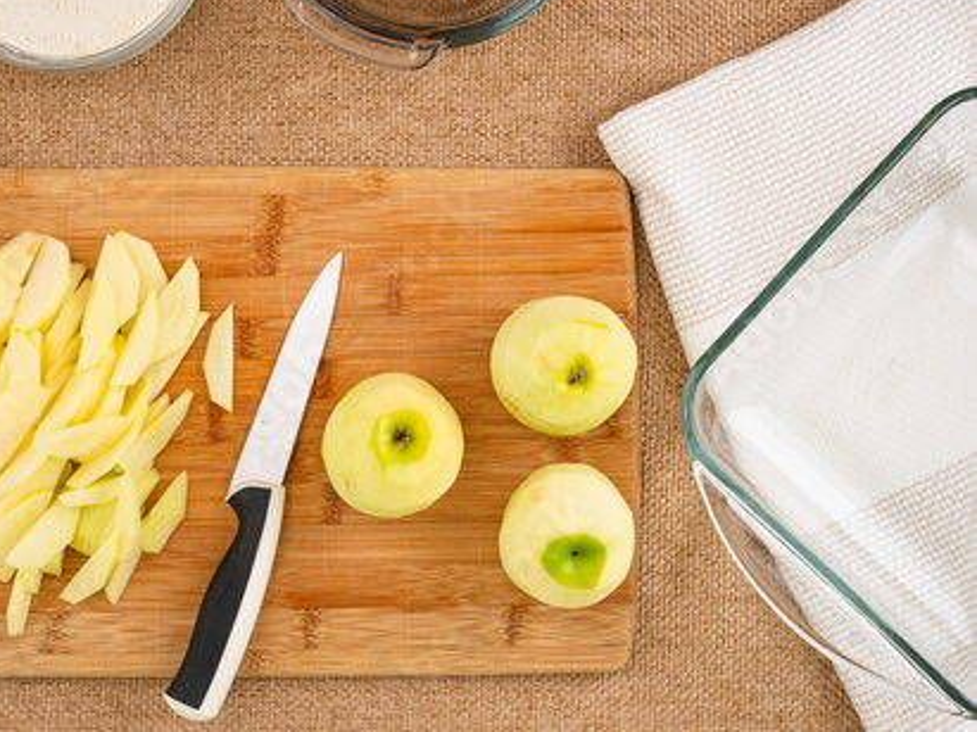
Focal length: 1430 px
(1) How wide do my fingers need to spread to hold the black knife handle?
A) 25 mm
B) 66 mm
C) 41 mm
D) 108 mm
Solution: A)
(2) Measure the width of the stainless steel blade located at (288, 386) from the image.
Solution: 19 mm
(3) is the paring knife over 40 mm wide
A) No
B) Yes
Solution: A)
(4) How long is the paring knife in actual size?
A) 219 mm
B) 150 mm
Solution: A)
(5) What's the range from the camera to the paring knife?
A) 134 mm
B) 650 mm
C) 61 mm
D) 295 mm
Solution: B)
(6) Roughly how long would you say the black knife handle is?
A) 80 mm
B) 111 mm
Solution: B)
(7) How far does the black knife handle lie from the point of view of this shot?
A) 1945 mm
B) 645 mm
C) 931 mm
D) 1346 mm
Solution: B)
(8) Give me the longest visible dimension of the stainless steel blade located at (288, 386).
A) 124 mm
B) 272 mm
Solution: A)
